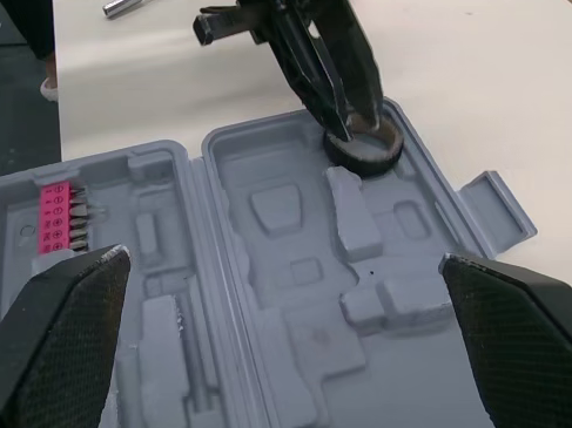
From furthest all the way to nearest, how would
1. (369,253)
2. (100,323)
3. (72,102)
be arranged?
1. (72,102)
2. (369,253)
3. (100,323)

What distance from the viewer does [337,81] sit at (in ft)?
0.765

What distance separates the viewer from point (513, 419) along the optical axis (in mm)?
78

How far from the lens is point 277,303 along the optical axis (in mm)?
223

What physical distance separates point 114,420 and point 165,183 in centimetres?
13.1

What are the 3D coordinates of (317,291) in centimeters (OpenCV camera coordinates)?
(1.5, 3.8, 22.7)

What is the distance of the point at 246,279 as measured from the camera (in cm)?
21.9

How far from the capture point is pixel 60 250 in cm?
22.1

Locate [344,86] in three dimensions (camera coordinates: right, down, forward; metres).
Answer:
(0.030, -0.067, 0.246)

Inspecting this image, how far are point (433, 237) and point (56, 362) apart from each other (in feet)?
0.691

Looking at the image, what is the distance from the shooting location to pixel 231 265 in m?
0.221

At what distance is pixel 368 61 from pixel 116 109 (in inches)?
6.94

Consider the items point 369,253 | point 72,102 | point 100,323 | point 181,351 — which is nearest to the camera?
point 100,323

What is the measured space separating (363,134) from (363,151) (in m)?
0.011

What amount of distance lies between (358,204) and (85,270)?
0.186 meters

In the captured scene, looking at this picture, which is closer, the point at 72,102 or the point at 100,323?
the point at 100,323

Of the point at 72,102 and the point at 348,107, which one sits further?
the point at 72,102

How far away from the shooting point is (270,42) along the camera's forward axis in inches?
9.52

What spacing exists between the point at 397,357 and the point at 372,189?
0.093 meters

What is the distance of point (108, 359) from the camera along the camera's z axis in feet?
0.276

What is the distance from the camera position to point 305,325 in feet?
0.713

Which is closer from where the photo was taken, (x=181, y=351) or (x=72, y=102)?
(x=181, y=351)

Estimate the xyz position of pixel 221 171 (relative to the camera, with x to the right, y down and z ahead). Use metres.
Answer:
(-0.038, -0.025, 0.267)
